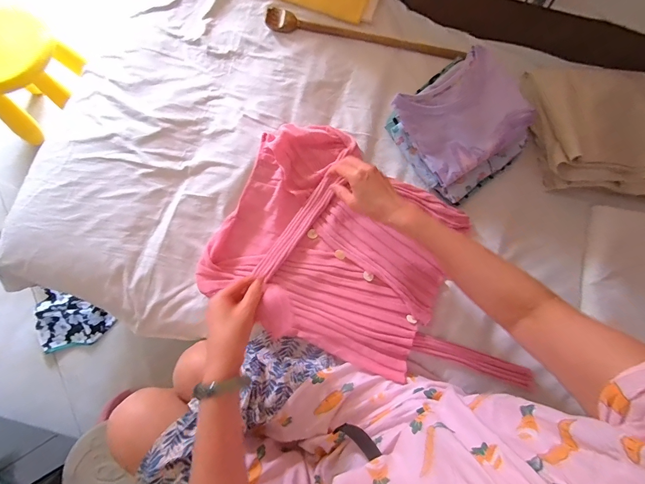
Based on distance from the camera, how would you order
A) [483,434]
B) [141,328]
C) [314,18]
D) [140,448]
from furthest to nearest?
[314,18]
[141,328]
[140,448]
[483,434]

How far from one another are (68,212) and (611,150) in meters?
1.04

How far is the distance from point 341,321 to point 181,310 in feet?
0.94

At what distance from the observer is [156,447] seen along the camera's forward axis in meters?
0.45

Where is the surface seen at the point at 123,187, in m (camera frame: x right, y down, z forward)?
(-0.372, -0.101, 0.590)

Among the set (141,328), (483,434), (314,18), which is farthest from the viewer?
(314,18)

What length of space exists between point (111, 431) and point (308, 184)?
50.3 cm

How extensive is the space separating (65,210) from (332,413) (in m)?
0.60

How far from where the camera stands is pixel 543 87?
0.61 metres

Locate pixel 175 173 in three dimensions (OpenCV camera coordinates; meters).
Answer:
(-0.282, -0.131, 0.606)

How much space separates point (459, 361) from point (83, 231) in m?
0.72

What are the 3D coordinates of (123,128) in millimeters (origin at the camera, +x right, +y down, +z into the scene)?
(-382, -217, 603)

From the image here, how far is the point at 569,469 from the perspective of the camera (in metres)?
0.25

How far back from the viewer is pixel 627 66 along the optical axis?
0.68m

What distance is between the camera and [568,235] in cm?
65.0

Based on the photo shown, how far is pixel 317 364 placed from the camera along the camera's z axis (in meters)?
0.55

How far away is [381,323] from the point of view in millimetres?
569

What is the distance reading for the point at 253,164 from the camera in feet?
1.95

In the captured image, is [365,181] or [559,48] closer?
[365,181]

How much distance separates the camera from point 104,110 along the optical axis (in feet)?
2.03

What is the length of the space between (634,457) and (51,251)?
0.80m

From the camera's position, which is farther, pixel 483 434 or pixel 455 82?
pixel 455 82

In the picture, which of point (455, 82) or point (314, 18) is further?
point (314, 18)
